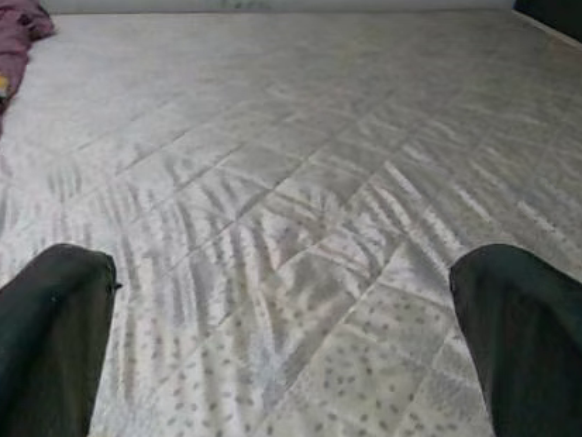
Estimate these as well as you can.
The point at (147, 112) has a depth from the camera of 90.5 centimeters.
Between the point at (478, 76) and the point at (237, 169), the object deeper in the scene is the point at (478, 76).
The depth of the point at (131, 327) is 53.9 centimeters.
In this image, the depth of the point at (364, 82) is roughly 108.3 centimeters.
